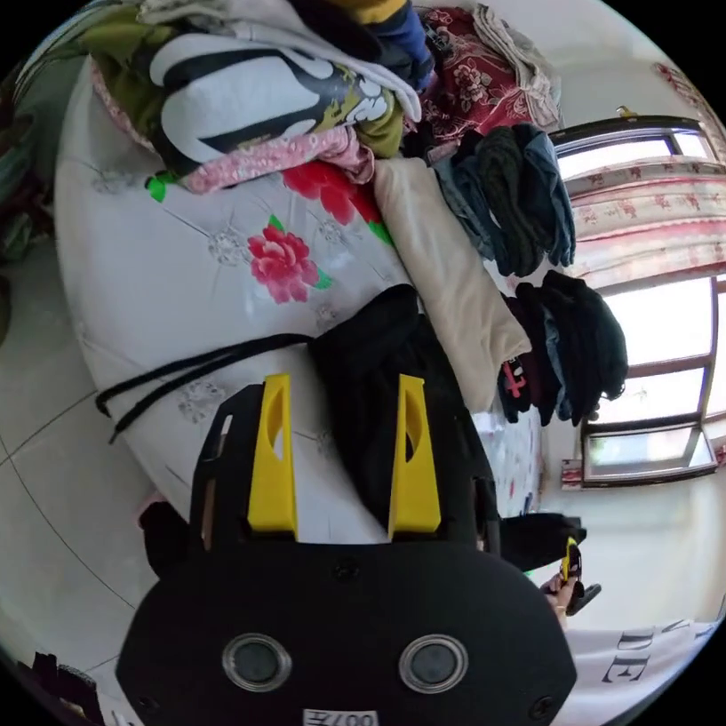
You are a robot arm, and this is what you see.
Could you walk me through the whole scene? A black gripper with yellow jaws reaches over a pale surface printed with red flowers, where a black garment with a drawstring lies between the jaws. Piles of folded clothes and fabric sit around the far edge, including dark items and a long cream-coloured piece. Beyond them are windows with floral curtains, and a pale tiled floor shows on the left.
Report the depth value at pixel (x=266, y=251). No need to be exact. Around 8 inches
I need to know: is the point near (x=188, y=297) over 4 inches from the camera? Yes
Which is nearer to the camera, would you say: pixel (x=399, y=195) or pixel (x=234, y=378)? Pixel (x=234, y=378)
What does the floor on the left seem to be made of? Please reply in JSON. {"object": "floor", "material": "tile"}
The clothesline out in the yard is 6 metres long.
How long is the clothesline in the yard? The clothesline is 6 metres long.
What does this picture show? It shows a black and yellow gripper over a dark garment on a flower-patterned surface, with piles of folded clothes nearby.
